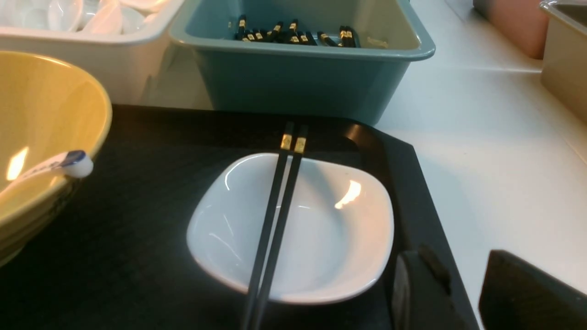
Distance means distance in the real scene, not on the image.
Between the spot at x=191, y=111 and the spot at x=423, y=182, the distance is 22.1 cm.
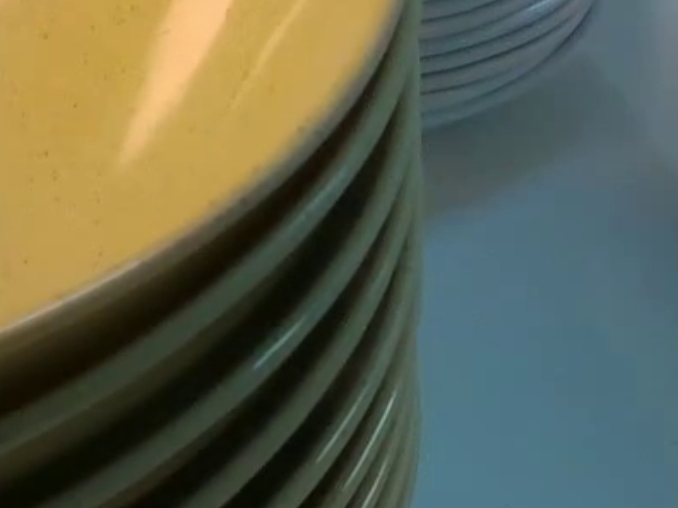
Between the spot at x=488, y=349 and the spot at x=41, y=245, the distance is 14.5 cm.
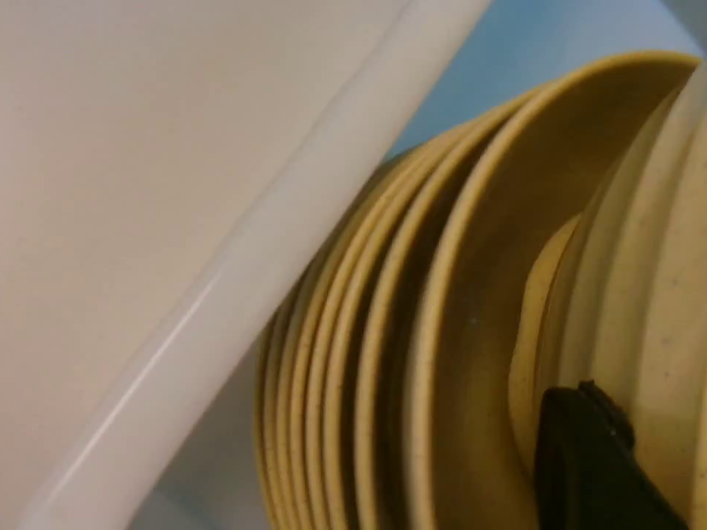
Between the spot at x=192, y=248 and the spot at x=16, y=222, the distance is 7.3 cm.
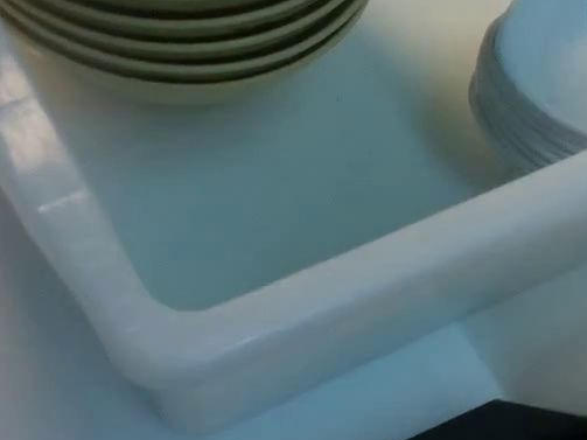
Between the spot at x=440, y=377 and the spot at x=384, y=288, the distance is 15.0 cm.
